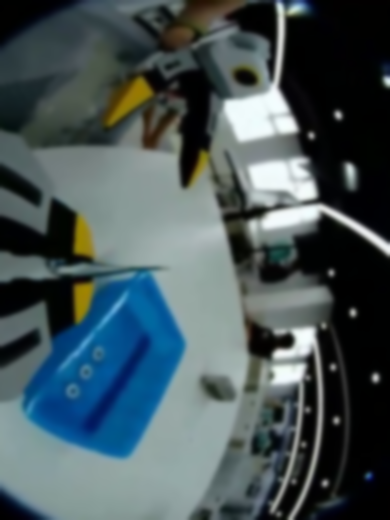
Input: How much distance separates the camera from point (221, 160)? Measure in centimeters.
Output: 365.0 cm
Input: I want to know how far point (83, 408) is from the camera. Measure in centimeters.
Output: 11.1 cm
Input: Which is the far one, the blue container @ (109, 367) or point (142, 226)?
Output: point (142, 226)
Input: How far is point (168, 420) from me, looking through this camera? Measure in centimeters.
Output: 23.0 cm
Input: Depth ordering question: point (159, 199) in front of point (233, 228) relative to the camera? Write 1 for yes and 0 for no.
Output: 1
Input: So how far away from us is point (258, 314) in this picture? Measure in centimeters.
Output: 361.6 cm
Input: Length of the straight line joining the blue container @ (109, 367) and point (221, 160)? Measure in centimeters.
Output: 428.9 cm
